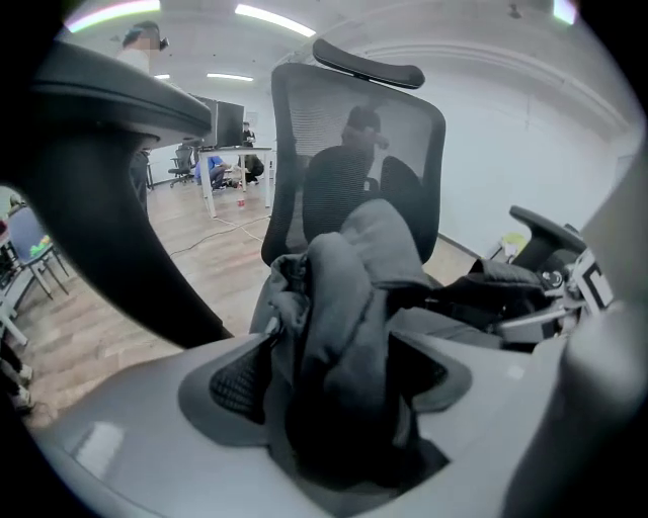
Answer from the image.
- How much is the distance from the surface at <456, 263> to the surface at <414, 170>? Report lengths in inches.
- About 68.1 inches.
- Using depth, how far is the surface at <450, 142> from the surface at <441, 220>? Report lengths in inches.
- About 48.1 inches.
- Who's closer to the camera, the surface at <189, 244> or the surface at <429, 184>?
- The surface at <429, 184>.
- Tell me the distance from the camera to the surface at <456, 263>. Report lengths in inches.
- About 58.1 inches.
